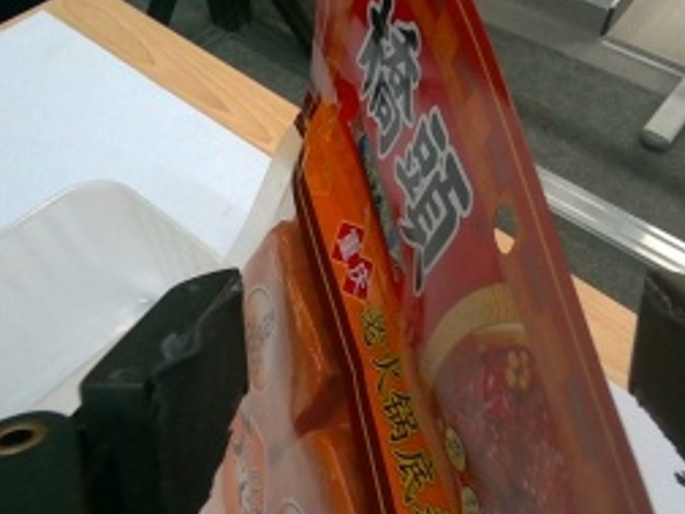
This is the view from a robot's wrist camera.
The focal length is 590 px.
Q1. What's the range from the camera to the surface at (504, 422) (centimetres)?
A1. approx. 9.6 centimetres

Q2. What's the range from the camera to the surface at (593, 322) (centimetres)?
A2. approx. 35.9 centimetres

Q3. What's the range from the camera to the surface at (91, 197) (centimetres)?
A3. approx. 29.5 centimetres

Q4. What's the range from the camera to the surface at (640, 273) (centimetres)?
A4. approx. 112.6 centimetres

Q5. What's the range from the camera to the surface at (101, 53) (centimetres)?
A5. approx. 49.7 centimetres

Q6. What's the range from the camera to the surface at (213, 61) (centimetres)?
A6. approx. 51.9 centimetres

